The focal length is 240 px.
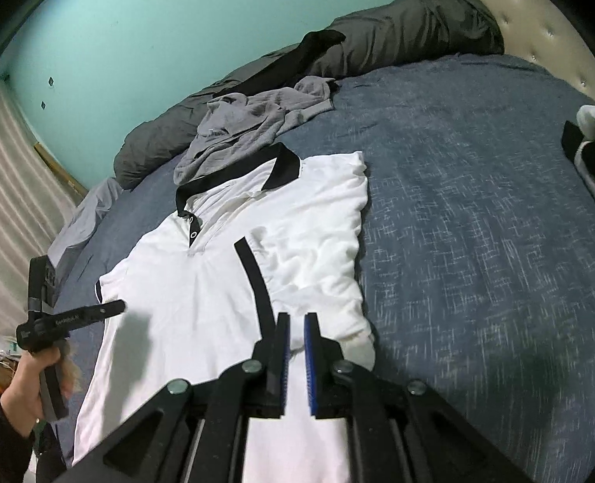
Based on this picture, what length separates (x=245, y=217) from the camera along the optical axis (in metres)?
0.317

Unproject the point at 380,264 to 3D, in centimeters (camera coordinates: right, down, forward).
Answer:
(7.0, 1.9, 19.4)

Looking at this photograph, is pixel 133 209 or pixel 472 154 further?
pixel 133 209

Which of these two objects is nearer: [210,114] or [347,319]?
[347,319]

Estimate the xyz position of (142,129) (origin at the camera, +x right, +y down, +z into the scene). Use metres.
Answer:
(-0.748, -0.560, 0.890)

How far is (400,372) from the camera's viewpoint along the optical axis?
12.7 centimetres

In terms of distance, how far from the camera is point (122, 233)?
631mm

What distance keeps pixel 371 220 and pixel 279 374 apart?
0.187 metres

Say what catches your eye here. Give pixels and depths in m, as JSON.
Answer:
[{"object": "white polo", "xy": [203, 304], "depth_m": 0.247}]

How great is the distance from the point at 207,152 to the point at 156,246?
0.283 meters

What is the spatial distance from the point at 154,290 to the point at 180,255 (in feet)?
0.230

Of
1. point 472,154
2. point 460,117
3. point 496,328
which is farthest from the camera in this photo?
point 460,117

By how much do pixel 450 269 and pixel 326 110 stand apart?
0.452 metres

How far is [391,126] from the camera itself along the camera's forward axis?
0.329 meters

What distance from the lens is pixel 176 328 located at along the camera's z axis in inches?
9.47

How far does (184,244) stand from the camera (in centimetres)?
34.8

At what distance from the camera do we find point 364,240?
0.714ft

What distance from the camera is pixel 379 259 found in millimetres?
197
